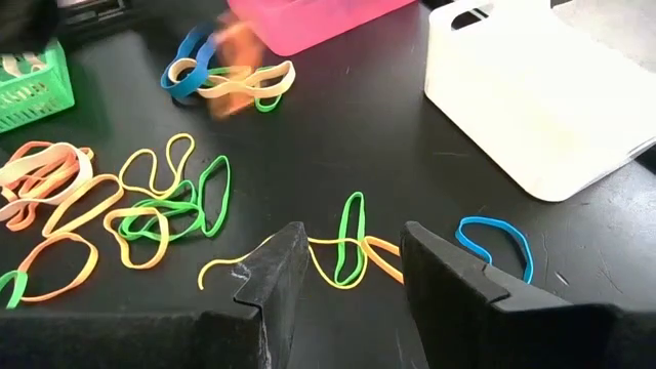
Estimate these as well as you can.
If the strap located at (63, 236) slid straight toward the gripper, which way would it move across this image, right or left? right
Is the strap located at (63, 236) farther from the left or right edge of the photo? right
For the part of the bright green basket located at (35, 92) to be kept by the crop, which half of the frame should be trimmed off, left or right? right
